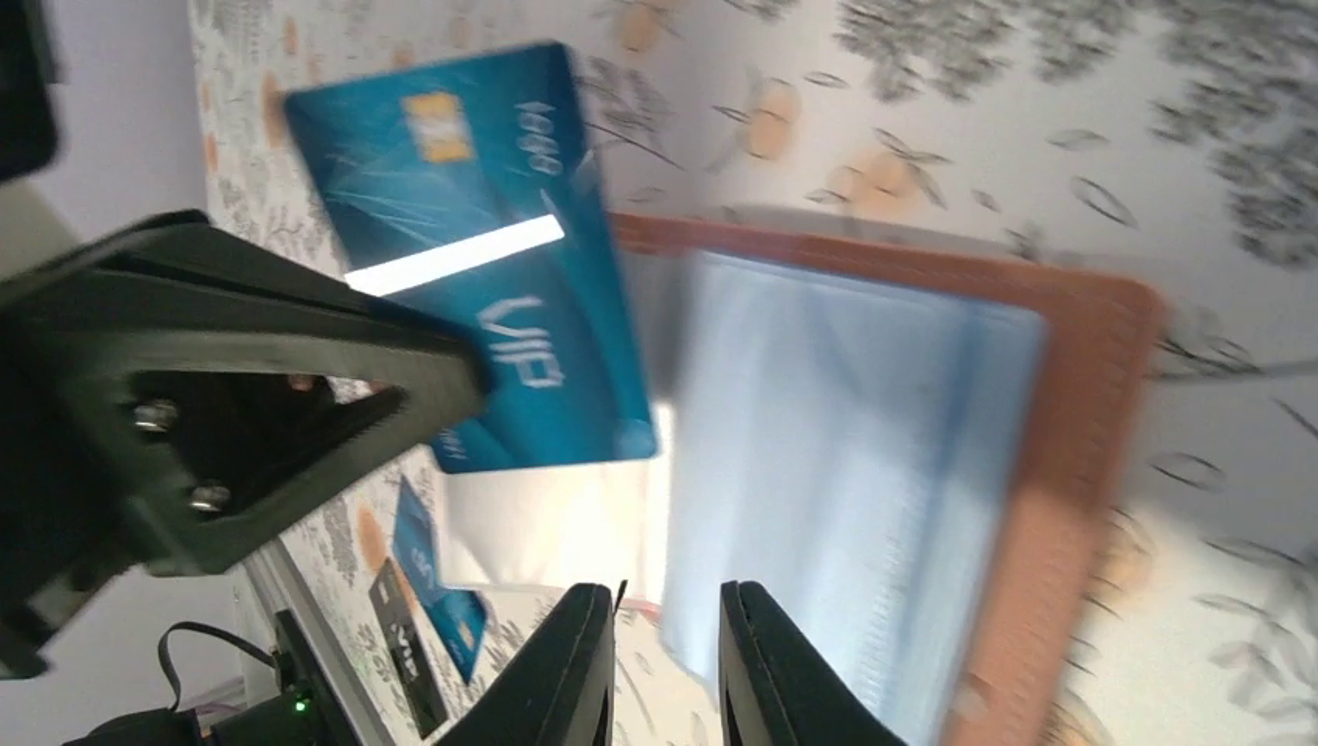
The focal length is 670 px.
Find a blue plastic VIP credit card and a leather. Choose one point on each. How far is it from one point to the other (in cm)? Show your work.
Blue plastic VIP credit card: at (446, 154), depth: about 11.6 cm
Leather: at (1101, 310), depth: about 9.5 cm
Gap in the image plane: about 10.5 cm
Depth gap = 11.6 - 9.5 = 2.1 cm
Straight-line distance = sqrt(gap in the image plane^2 + depth gap^2) = sqrt(10.5^2 + 2.1^2) = 10.7 cm
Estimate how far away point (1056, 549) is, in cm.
10.5
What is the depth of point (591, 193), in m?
0.118
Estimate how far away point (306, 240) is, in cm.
36.3
